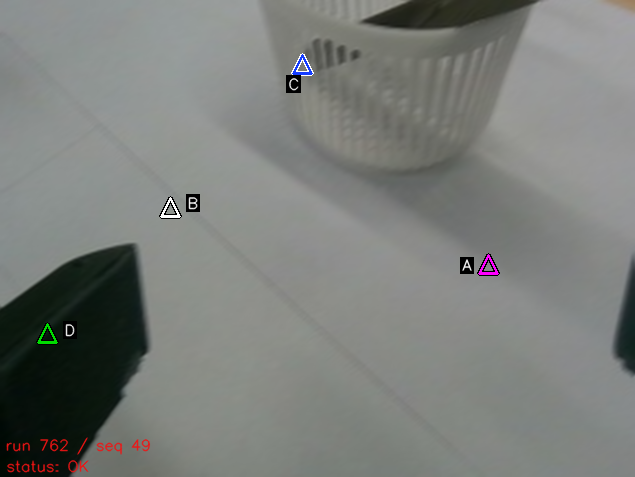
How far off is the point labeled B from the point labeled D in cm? About 21.3 cm.
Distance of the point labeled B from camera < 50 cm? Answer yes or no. Yes.
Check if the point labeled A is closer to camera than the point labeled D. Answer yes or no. No.
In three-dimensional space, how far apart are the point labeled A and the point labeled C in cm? About 13.2 cm.
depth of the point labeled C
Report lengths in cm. About 22.8 cm.
